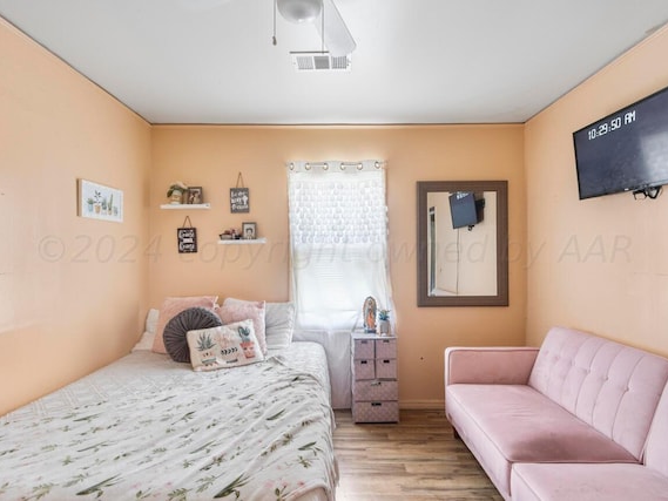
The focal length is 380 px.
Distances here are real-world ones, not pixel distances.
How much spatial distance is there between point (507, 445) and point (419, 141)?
8.31 feet

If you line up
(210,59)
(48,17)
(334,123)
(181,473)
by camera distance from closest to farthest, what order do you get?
(181,473), (48,17), (210,59), (334,123)

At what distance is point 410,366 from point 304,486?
7.71ft

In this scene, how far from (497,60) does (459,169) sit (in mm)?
1226

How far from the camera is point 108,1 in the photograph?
5.79 ft

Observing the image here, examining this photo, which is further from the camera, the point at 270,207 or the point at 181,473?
the point at 270,207

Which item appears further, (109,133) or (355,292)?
(355,292)

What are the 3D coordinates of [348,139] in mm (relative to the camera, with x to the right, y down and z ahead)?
(131, -1030, 3479)

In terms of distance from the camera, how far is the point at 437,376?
345 cm

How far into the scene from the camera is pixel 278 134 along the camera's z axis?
3468 mm

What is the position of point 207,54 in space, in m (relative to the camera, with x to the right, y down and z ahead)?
(-0.75, -1.16, 2.23)

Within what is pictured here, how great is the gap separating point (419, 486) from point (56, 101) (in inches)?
126

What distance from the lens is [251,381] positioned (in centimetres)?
226

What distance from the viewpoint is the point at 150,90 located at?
2.74 metres

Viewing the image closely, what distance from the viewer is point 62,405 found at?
197 centimetres

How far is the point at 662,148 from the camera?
1.81 meters

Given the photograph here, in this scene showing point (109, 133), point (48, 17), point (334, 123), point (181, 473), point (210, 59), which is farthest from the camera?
point (334, 123)

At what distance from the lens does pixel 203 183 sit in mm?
3446

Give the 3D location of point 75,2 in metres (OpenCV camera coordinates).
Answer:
(-1.21, -1.16, 1.77)

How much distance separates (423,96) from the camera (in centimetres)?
287

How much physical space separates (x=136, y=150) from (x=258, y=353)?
79.7 inches

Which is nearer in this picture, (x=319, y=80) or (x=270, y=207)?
(x=319, y=80)

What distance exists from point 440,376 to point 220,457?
2494 millimetres
